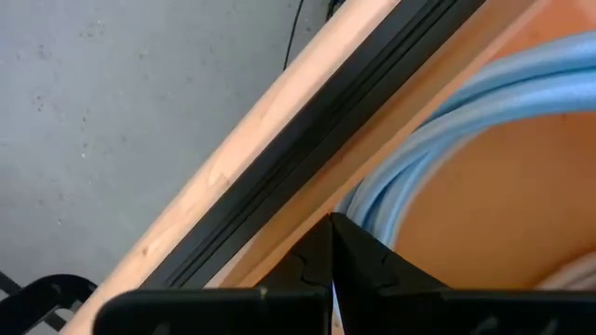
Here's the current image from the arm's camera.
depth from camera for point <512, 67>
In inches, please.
Approx. 4.0in.
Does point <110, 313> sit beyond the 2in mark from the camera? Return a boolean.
False
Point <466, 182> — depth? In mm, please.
Approx. 125mm.
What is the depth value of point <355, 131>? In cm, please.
Approx. 10.4cm.
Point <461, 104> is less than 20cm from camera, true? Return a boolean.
True
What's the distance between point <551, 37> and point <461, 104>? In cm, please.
Approx. 4.1cm.
